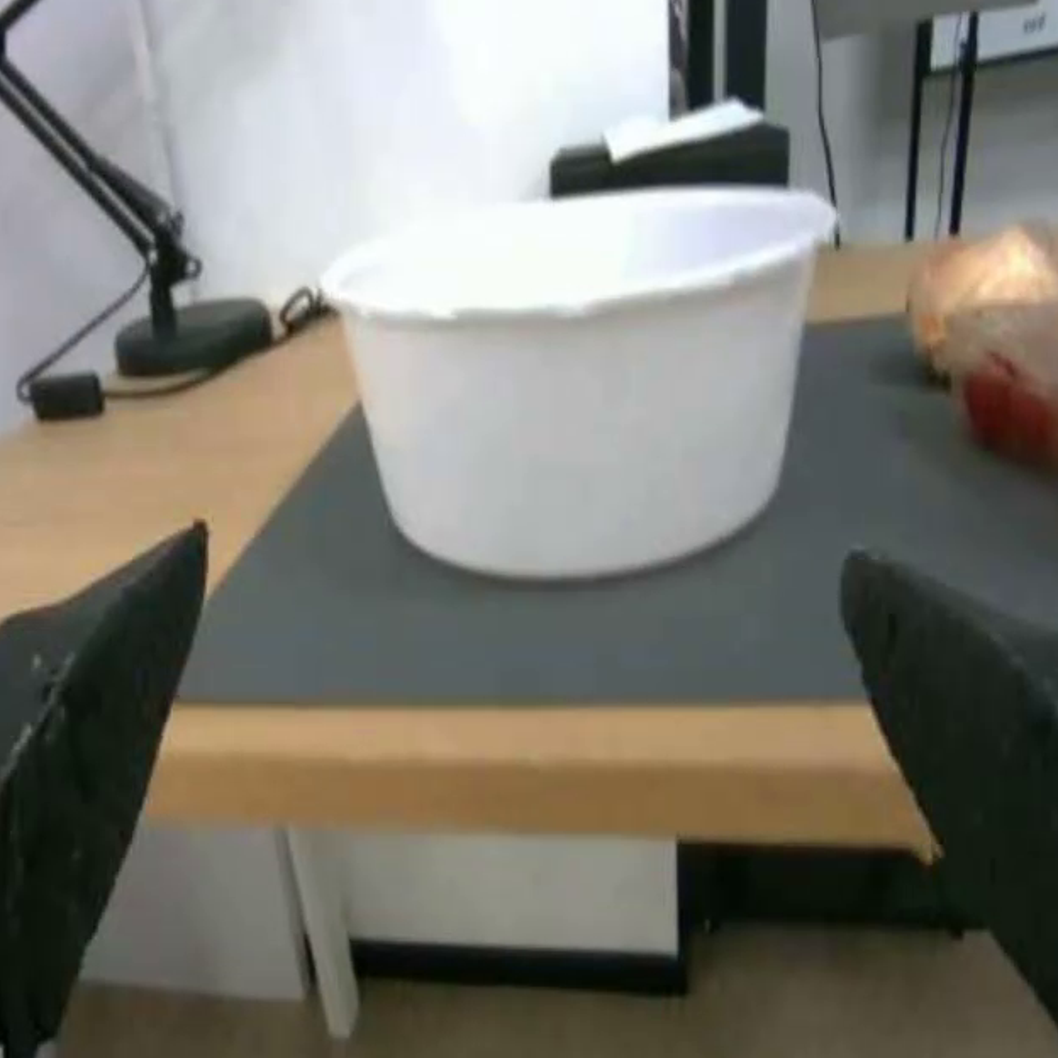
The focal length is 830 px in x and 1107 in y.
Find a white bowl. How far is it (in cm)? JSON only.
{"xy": [579, 363], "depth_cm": 29.4}
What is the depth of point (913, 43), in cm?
260.6
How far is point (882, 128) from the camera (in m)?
2.727
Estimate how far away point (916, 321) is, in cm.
46.2
